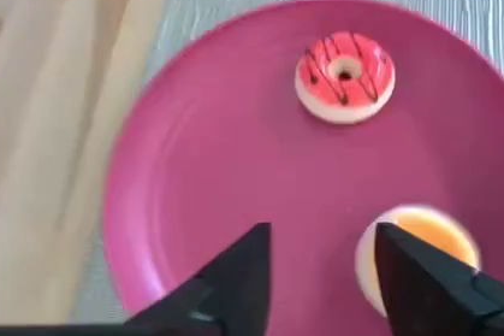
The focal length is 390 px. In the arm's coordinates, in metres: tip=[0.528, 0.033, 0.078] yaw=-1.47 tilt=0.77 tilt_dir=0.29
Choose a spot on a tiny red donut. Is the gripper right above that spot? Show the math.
Tiny red donut: at (345, 69)
Going straight down, the gripper lands at: (348, 283)
Offset right in the picture ≈ 0.004 m
Offset up in the picture ≈ 0.103 m
Picture right, in the arm's axes = (cos(yaw), sin(yaw)) = (cos(-1.47), sin(-1.47)) = (0.101, -0.995)
Picture up, in the arm's axes = (-sin(yaw), cos(yaw)) = (0.995, 0.101)
Move = offset right × picture right + offset up × picture up = 0.004 × (0.101, -0.995) + 0.103 × (0.995, 0.101) = (0.103, 0.006) m
Target = tip + move = (0.528, 0.033) + (0.103, 0.006) = (0.631, 0.039) m
Distance to move = √(0.103² + 0.006²) = 0.103 m
Lined up (within 0.02 m)? 0.103 ≥ 0.02, so no
